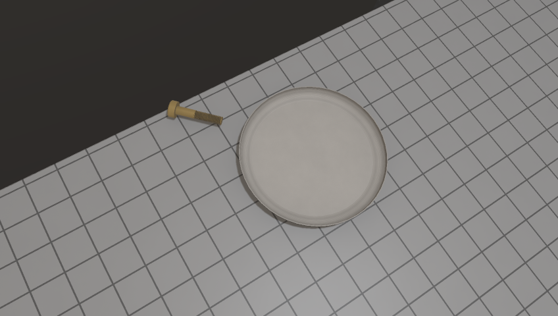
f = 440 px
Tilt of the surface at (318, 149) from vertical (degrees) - 90°
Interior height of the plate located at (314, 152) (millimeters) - 14 millimeters
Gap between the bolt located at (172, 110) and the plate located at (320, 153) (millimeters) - 31 millimeters
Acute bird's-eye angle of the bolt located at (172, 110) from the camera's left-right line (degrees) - 13°
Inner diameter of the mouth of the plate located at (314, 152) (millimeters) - 195 millimeters
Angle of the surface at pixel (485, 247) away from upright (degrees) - 90°
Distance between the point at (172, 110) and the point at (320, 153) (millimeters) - 203 millimeters
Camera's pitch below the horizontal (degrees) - 68°
